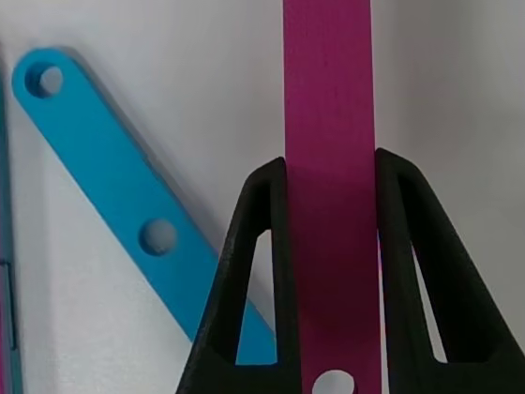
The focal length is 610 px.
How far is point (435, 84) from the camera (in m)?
0.156
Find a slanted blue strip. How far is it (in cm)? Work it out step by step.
Location: (105, 160)
Edge pixels: (95, 206), (150, 166)
Size in pixels = √((150 - 95)² + (206 - 166)²) = 68 px
Physical size ≈ 1.8 cm
Depth = focal length · physical size / size in pixels = 610 · 1.8 / 68 = 16.1 cm
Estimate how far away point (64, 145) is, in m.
0.157
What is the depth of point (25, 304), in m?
0.164
